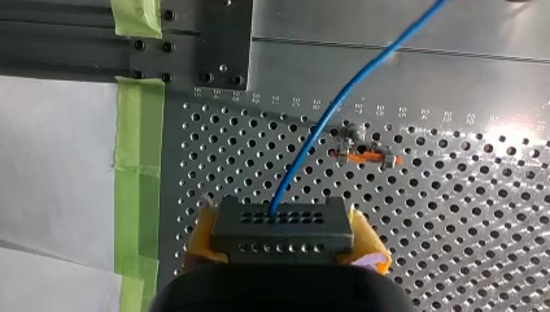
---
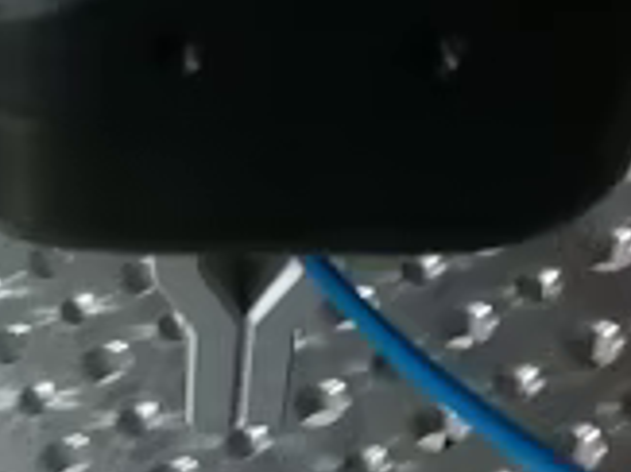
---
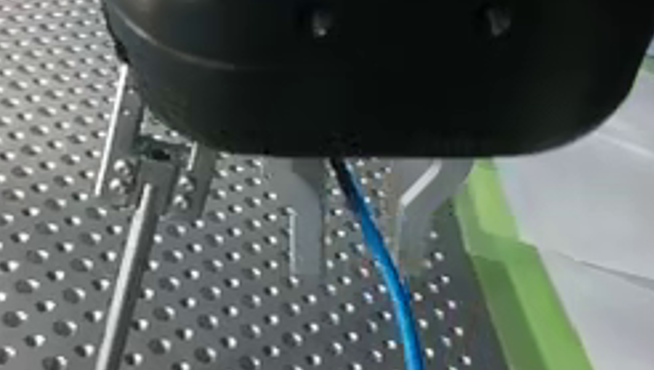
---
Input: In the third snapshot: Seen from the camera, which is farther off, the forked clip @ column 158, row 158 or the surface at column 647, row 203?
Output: The surface at column 647, row 203.
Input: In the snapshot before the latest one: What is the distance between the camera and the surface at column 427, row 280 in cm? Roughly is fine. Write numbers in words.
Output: Twenty-one centimetres.
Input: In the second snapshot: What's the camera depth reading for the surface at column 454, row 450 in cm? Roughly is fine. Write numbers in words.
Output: Nineteen centimetres.
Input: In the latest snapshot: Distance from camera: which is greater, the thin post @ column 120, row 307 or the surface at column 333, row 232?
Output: The surface at column 333, row 232.
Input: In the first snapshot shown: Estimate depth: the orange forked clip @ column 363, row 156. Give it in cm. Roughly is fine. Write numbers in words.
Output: Twenty-two centimetres.
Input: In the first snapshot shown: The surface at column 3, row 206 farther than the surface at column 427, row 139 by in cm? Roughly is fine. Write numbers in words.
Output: Nine centimetres.
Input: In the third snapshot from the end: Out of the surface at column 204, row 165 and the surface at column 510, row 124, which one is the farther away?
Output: The surface at column 204, row 165.
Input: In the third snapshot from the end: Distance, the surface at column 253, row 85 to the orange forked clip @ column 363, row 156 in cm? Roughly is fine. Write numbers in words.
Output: Nineteen centimetres.
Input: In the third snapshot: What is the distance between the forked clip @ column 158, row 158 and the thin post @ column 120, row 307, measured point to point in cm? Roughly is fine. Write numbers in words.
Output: Six centimetres.
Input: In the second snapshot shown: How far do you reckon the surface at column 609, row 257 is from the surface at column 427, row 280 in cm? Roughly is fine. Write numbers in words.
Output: Three centimetres.
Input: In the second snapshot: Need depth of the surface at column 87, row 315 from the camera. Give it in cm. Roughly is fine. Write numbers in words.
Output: Twenty-two centimetres.
